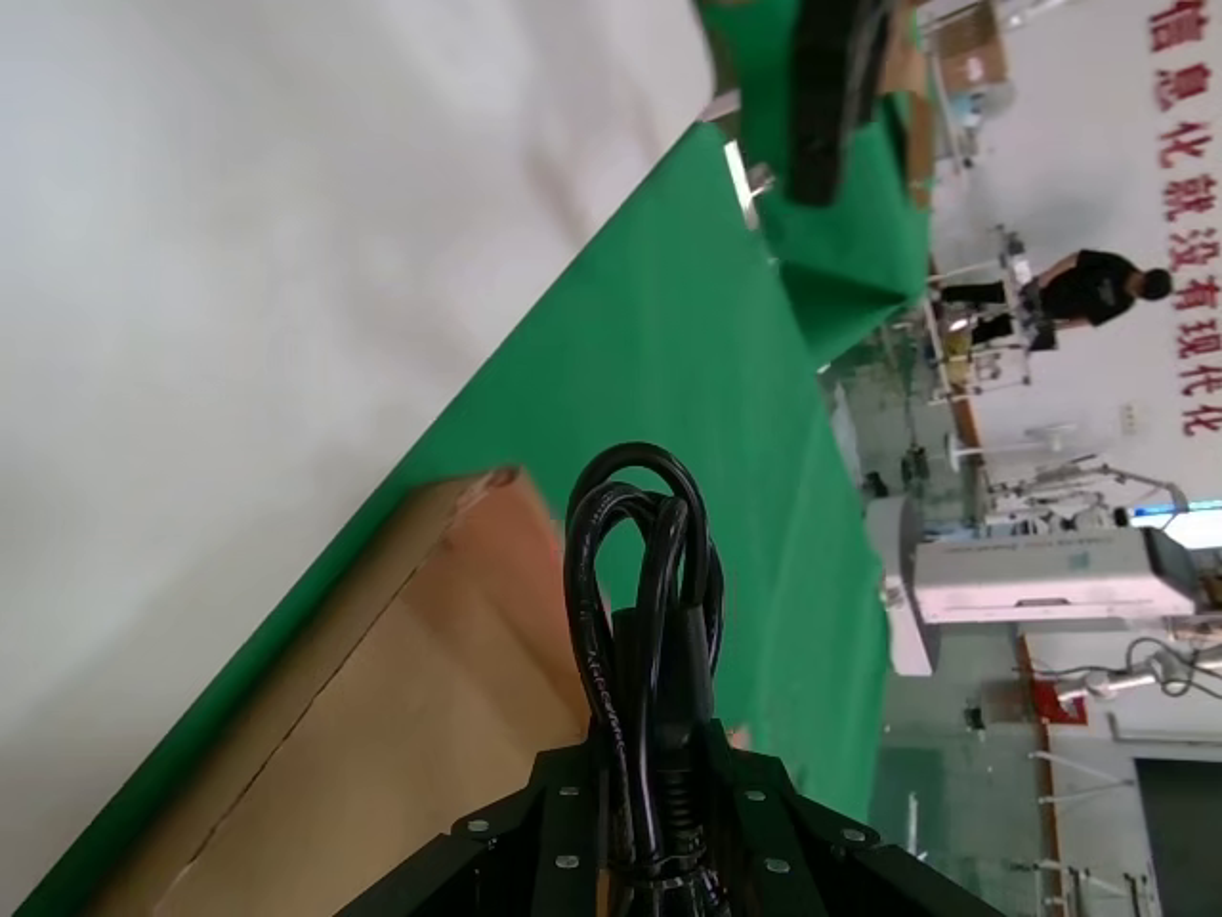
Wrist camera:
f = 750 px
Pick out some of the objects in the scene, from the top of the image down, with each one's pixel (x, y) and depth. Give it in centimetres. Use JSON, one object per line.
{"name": "brown cardboard box", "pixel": [969, 44], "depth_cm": 327.0}
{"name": "white machine", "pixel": [1096, 574], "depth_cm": 257.6}
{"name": "brown cardboard box", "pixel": [424, 692], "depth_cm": 27.8}

